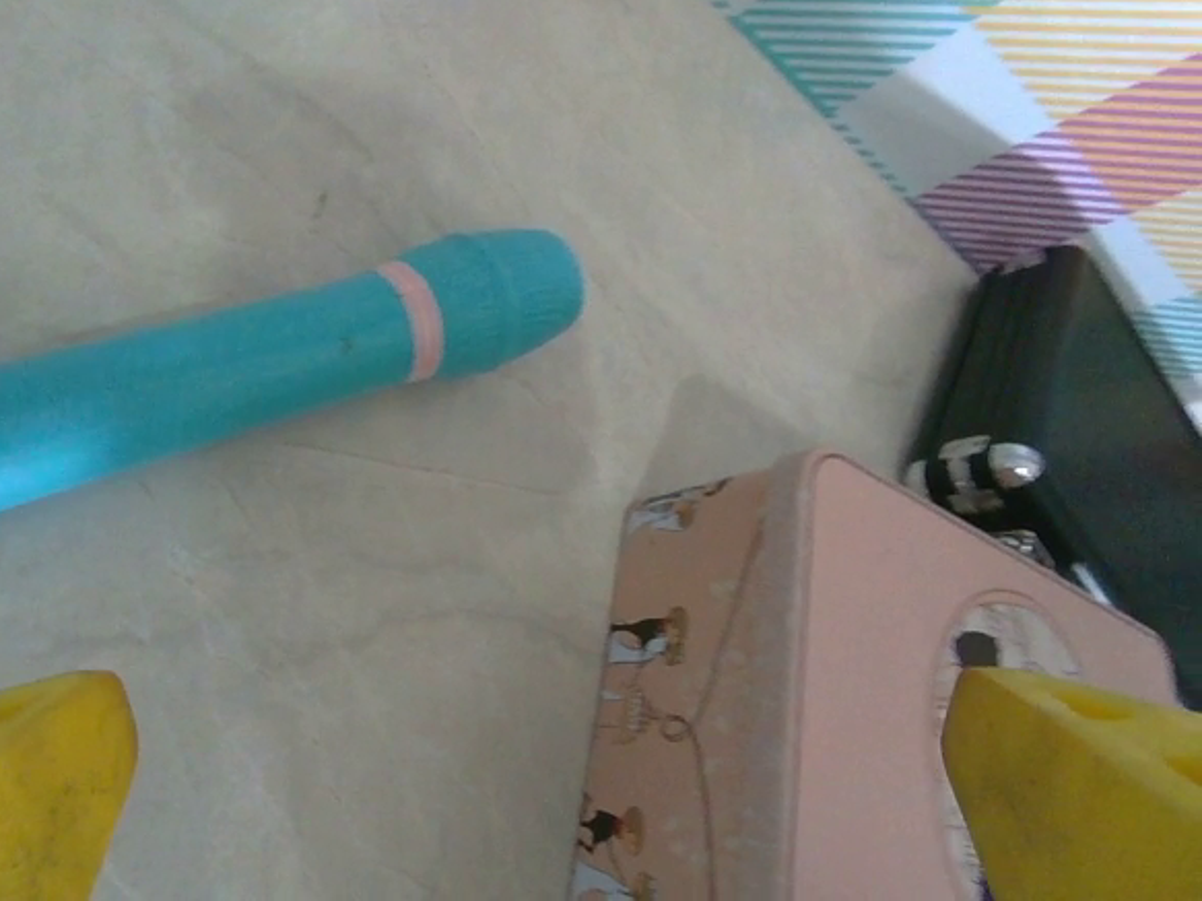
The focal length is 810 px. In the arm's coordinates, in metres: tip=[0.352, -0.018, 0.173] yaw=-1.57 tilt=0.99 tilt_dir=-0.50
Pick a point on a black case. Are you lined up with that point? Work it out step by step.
Black case: at (1058, 438)
Going straight down, the gripper lands at: (186, 720)
Error right in the image ≈ 0.362 m
Error up in the image ≈ 0.123 m
Image right, in the arm's axes = (cos(yaw), sin(yaw)) = (cos(-1.57), sin(-1.57)) = (0.001, -1.000)
Image up, in the arm's axes = (-sin(yaw), cos(yaw)) = (1.000, 0.001)
Move = error right × image right + error up × image up = 0.362 × (0.001, -1.000) + 0.123 × (1.000, 0.001) = (0.123, -0.362) m
Goal = tip + move = (0.352, -0.018) + (0.123, -0.362) = (0.475, -0.380) m
Distance to move = √(0.123² + (-0.362)²) = 0.382 m
Lined up (within 0.02 m)? 0.382 ≥ 0.02, so no
